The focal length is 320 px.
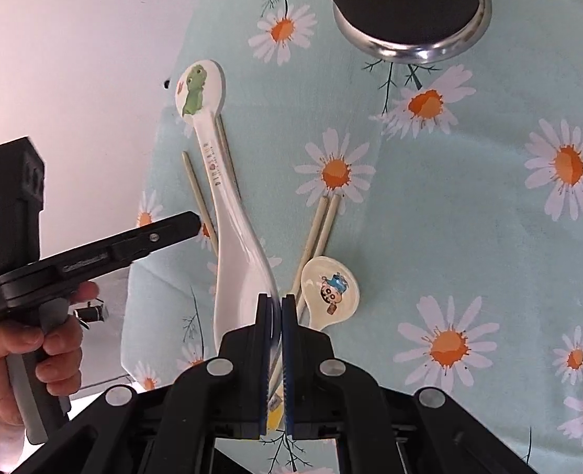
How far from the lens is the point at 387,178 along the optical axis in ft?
0.624

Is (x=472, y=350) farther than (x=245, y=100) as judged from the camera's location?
No

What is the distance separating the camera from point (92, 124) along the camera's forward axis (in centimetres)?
111.9

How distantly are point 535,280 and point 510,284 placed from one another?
17 mm

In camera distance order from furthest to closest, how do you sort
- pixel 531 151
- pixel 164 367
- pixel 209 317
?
pixel 164 367
pixel 209 317
pixel 531 151

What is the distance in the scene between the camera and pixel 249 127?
0.239 metres

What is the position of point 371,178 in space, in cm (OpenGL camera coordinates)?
(5.1, 3.6, -19.5)

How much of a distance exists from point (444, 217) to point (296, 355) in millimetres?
131

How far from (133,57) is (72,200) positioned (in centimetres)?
69.8

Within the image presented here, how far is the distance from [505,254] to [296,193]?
0.468ft

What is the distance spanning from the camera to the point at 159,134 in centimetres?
29.4

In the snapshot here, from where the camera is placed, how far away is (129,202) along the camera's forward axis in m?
1.422

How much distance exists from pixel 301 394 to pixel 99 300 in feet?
4.733

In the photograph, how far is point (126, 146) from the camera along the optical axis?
4.292 feet

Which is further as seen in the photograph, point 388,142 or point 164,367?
point 164,367

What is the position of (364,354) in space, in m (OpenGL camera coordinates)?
(0.048, -0.077, -0.197)

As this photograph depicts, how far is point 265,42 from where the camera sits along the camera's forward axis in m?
0.232

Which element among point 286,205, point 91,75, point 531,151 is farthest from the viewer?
point 91,75

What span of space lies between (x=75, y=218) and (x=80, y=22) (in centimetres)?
85.6

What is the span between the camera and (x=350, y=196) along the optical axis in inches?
7.96

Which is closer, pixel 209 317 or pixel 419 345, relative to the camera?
pixel 419 345

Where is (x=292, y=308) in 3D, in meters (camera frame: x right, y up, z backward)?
(0.001, -0.026, -0.113)

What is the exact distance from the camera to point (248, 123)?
0.240m
